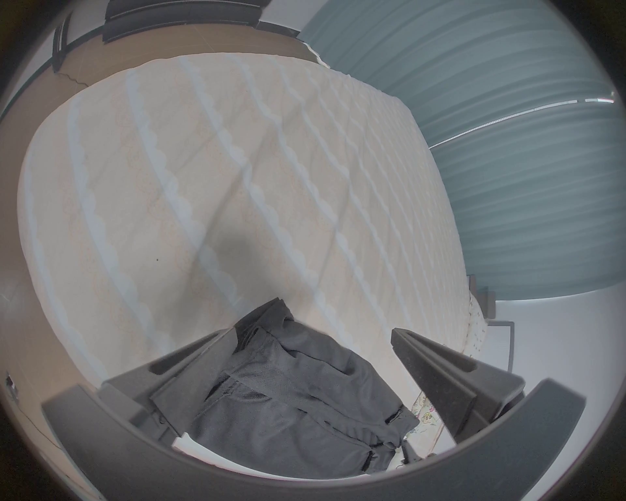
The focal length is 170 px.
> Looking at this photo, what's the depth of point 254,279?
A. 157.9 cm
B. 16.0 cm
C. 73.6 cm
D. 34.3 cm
B.
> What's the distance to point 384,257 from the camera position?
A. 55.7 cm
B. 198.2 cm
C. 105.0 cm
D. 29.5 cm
D.
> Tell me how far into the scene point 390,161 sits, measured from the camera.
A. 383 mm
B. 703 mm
A.
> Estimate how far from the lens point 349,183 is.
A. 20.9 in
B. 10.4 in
B.
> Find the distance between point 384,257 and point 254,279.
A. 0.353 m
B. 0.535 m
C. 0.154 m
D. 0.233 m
D.
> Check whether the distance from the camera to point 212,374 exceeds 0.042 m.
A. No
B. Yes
B.
